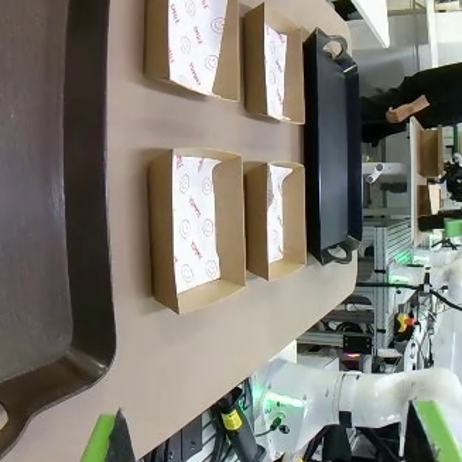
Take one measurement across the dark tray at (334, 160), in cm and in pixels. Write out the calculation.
Physical size ≈ 41.6 cm
Opposite edges: (331, 35), (335, 260)
Size in the image = √((335 - 331)² + (260 - 35)²) = 225 px
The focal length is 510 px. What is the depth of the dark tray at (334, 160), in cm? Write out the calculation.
Distance from the camera = focal length · physical size / size in the image = 510 · 41.6 / 225 = 94.3 cm
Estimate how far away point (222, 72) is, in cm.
51.9
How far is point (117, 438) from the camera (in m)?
0.118
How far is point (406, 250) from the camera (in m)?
2.658
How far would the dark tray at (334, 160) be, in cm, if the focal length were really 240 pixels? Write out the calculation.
Distance from the camera = focal length · physical size / size in the image = 240 · 41.6 / 225 = 44.4 cm
